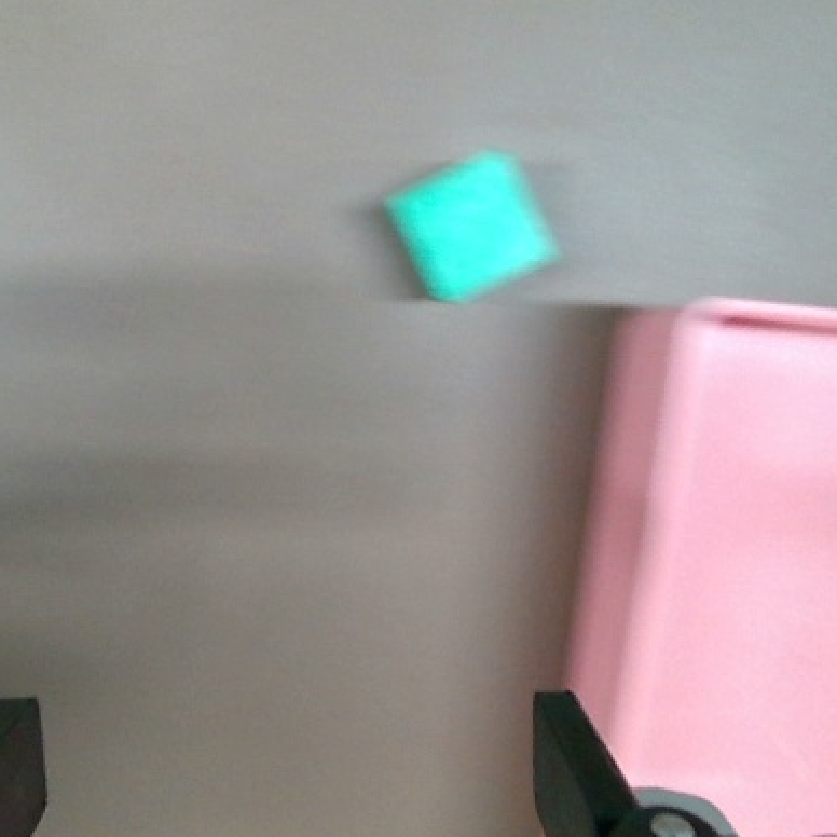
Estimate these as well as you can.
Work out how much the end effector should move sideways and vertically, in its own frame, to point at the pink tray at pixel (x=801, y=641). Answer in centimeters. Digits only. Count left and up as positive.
-25.0, -9.4
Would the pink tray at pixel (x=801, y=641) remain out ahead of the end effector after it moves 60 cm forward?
no
